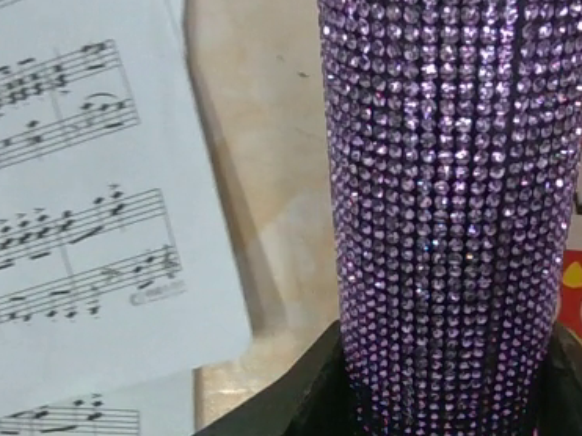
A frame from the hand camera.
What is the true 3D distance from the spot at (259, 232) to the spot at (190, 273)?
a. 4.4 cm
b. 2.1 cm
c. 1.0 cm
b
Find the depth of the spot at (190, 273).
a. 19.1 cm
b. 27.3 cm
a
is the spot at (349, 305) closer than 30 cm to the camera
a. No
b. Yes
b
